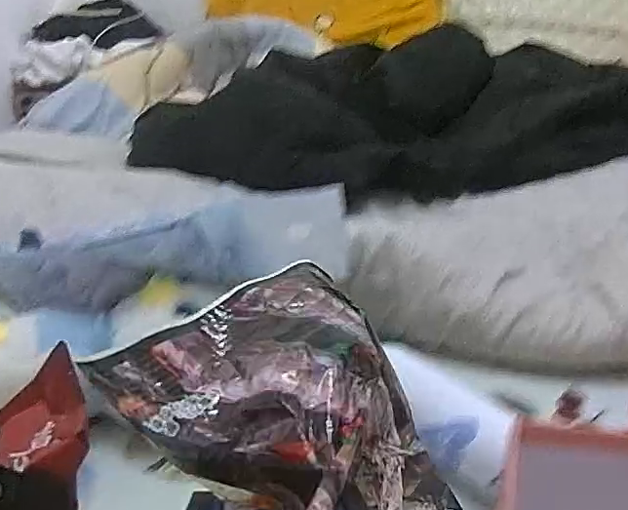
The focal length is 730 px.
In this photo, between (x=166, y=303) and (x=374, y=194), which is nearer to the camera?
(x=166, y=303)

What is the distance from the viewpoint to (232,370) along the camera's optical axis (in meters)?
0.15

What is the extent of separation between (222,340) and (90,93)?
51.26 inches

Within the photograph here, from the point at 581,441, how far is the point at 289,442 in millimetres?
280

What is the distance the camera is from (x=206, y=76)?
4.861 ft

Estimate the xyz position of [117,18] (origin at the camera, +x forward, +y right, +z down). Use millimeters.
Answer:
(2006, -565, -709)

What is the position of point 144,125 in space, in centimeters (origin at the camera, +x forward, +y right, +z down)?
(102.5, -24.3, -19.2)

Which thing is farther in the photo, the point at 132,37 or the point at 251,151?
the point at 132,37

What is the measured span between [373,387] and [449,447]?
0.35 metres

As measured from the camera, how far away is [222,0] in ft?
6.10

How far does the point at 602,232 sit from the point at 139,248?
0.46 meters

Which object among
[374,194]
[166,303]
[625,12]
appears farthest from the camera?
[625,12]

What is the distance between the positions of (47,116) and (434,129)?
29.99 inches

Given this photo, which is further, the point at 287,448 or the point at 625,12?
the point at 625,12

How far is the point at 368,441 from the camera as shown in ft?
0.48

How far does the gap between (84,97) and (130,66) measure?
16.6 cm

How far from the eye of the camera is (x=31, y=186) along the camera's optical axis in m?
0.83

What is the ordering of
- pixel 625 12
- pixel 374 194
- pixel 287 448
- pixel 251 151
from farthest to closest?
pixel 625 12, pixel 251 151, pixel 374 194, pixel 287 448

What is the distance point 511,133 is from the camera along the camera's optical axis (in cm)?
82.9

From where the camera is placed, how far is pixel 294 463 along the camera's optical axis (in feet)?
0.45

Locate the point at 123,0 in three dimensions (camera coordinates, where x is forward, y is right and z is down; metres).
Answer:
(2.129, -0.584, -0.812)

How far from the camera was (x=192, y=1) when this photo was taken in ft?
6.89

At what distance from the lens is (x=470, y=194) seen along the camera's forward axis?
31.53 inches
